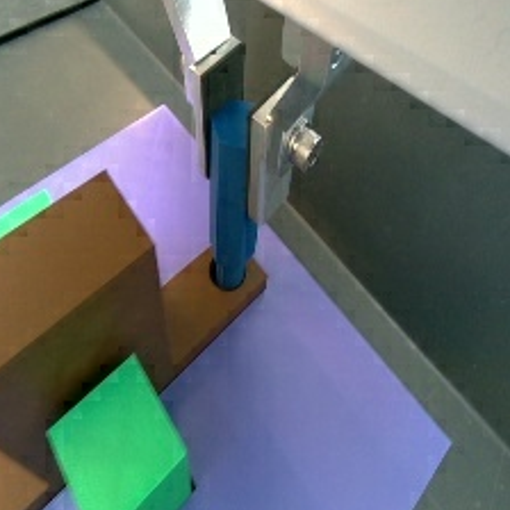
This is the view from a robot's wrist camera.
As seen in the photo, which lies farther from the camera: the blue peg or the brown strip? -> brown strip
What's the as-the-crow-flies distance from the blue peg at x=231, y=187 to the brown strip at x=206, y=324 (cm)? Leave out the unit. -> 6
